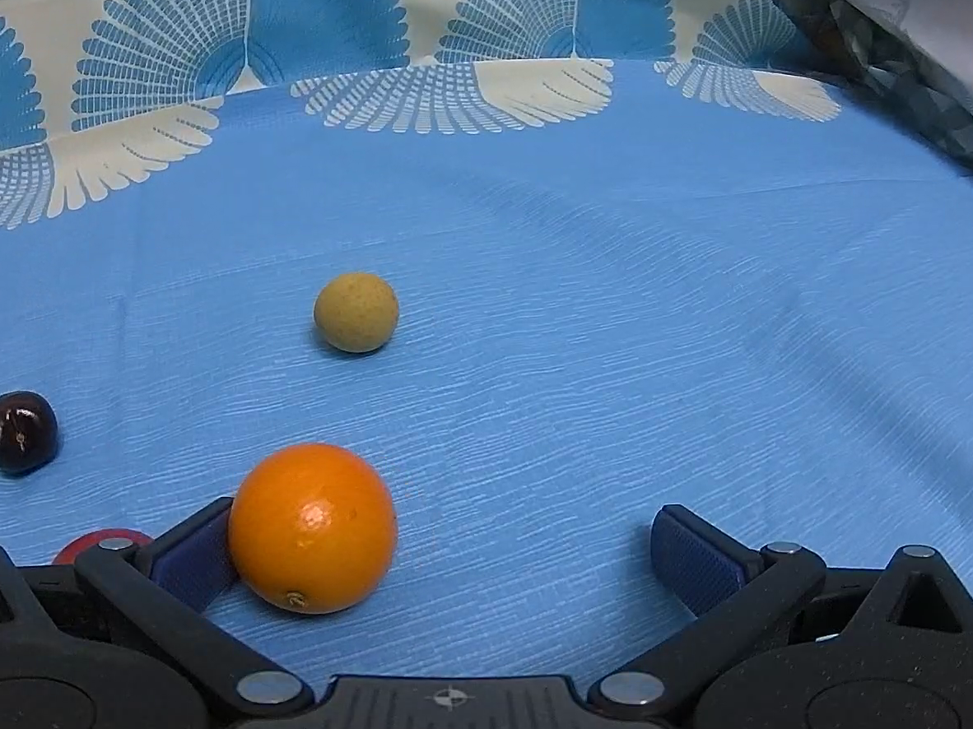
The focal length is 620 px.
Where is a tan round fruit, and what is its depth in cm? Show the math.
Position in the image: (357, 312)
Endpoints: (313, 313), (398, 313)
Span in the image = 398 − 313 = 85 px
Physical span ≈ 2.7 cm
Distance from the camera = focal length × physical span / span in the image = 620 × 2.7 / 85 = 19.7 cm
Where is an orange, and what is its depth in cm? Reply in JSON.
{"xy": [312, 528], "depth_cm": 11.9}
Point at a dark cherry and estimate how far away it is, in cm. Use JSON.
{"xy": [18, 431], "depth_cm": 14.9}
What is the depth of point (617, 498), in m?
0.150
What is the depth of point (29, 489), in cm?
14.6
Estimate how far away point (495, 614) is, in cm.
12.5
